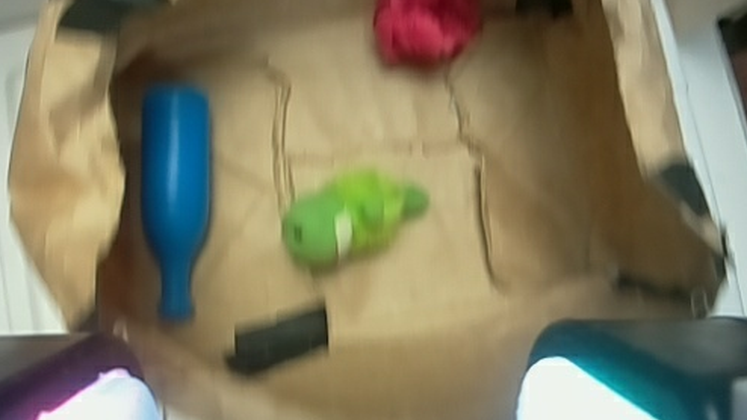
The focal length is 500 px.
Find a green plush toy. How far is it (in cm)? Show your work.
Pixel: (350, 218)
Edge pixels: (336, 180), (371, 250)
Size in pixels = √((371 - 336)² + (250 - 180)²) = 78 px
True size ≈ 3.9 cm
Distance from the camera = focal length × true size / size in pixels = 500 × 3.9 / 78 = 25.0 cm
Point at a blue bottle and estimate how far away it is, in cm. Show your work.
Pixel: (174, 109)
Edge pixels: (173, 319), (177, 85)
Size in pixels = √((177 - 173)² + (319 - 85)²) = 234 px
True size ≈ 11.8 cm
Distance from the camera = focal length × true size / size in pixels = 500 × 11.8 / 234 = 25.2 cm
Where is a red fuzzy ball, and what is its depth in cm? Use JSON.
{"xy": [427, 14], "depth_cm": 24.7}
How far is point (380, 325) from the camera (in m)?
0.262
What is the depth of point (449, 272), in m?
0.268
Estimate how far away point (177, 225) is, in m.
0.241
